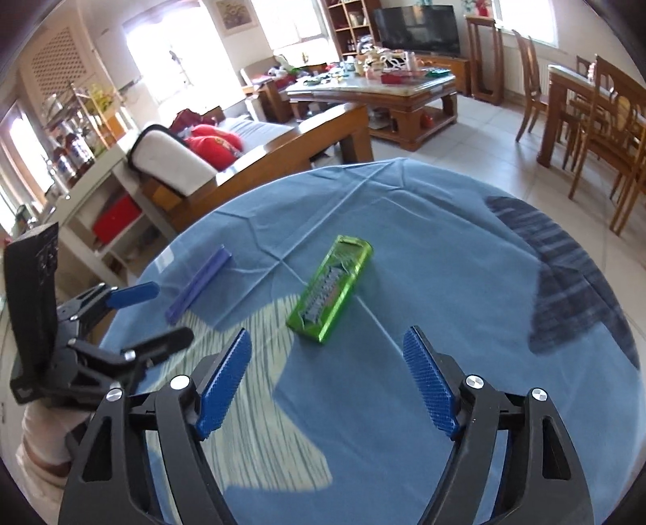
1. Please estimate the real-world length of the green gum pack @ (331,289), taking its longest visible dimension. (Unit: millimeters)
83 millimeters or so.
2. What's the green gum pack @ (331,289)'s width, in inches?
The green gum pack @ (331,289): about 1.2 inches.
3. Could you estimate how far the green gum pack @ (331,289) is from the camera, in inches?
The camera is 6.8 inches from the green gum pack @ (331,289).
